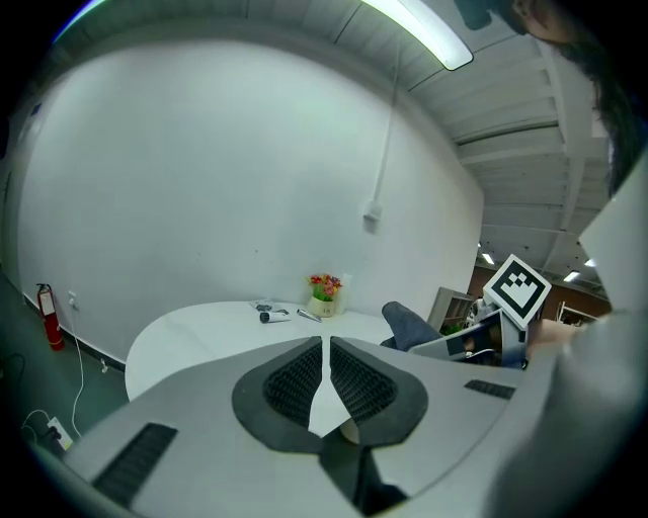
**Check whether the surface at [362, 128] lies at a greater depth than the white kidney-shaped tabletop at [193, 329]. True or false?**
True

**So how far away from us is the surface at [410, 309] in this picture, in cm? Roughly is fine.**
Approx. 110 centimeters

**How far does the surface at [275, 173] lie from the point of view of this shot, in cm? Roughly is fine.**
Approx. 61 centimeters

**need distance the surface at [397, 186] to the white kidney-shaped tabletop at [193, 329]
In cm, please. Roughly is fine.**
Approx. 119 centimeters

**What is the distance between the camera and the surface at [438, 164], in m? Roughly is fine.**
Approx. 1.01 meters

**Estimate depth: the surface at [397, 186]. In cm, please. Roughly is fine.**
Approx. 86 centimeters

